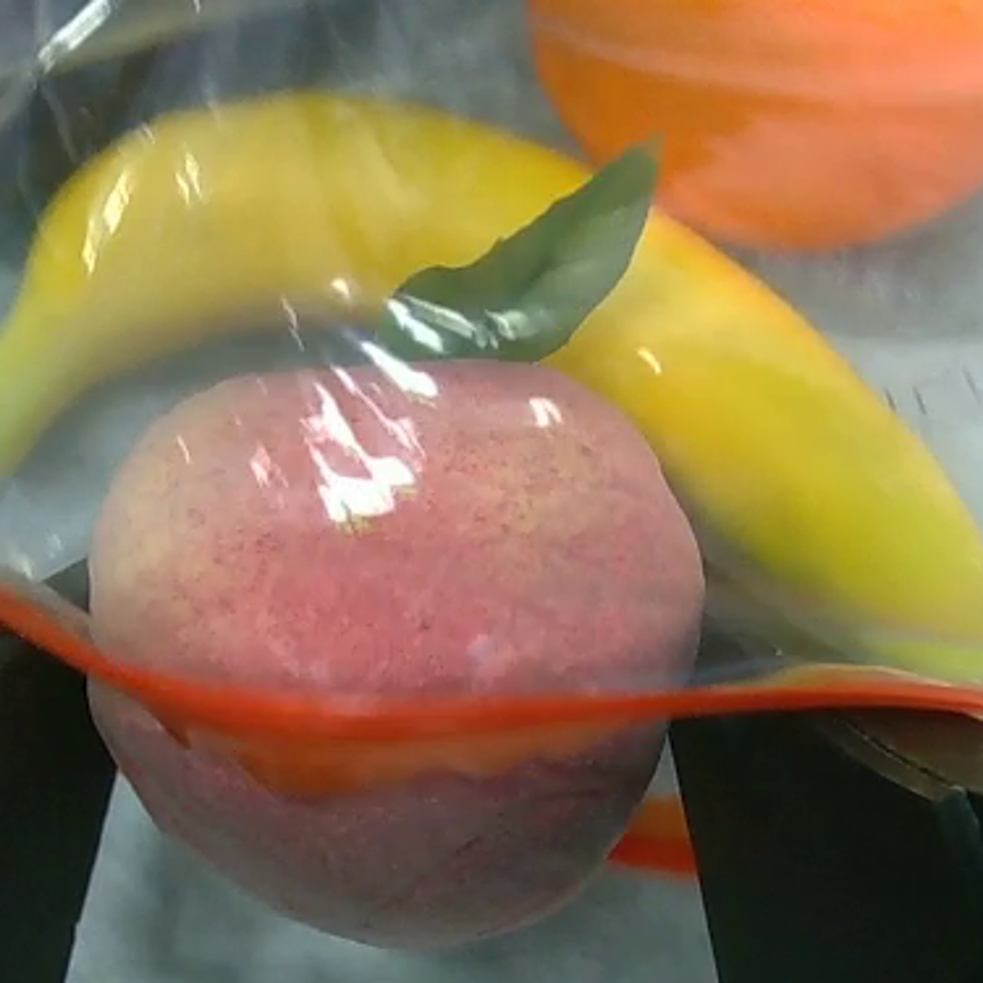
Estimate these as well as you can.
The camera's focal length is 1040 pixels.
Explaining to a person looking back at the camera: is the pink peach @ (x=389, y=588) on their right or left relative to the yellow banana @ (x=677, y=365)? right
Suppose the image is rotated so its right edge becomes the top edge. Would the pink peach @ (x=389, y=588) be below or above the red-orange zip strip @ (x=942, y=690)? below
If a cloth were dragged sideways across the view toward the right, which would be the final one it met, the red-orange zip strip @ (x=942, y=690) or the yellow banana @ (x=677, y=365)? the red-orange zip strip
